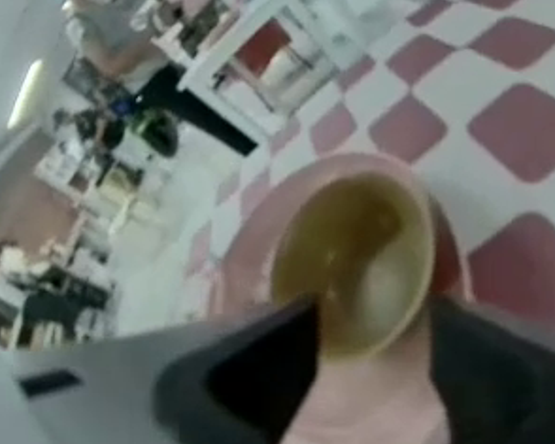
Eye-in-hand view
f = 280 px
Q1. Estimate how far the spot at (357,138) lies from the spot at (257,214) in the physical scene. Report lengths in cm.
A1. Around 13.1 cm

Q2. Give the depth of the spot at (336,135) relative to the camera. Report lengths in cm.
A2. Around 31.1 cm

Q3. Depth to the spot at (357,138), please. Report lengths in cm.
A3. Around 27.8 cm

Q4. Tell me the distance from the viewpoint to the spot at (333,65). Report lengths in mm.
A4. Around 1840 mm

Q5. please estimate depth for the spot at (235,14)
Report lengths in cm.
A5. Around 93.7 cm

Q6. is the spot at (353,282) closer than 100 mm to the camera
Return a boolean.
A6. False

